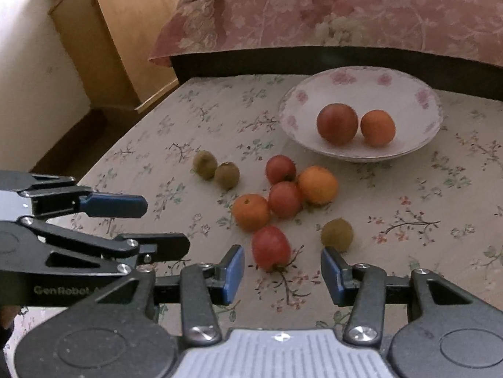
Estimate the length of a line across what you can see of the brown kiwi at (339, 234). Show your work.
Actual size ≈ 2.5 cm
Endpoints: (322, 228), (353, 240)
Size in pixels = √((353 − 322)² + (240 − 228)²) = 33 px
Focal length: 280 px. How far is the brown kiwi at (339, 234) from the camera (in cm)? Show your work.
Distance from the camera = focal length × actual size / size in pixels = 280 × 2.5 / 33 = 21.2 cm
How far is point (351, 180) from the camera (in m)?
0.25
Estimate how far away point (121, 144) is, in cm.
37.9
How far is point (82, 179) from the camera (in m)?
0.34
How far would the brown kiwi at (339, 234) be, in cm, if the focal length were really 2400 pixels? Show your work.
Distance from the camera = focal length × actual size / size in pixels = 2400 × 2.5 / 33 = 181.8 cm
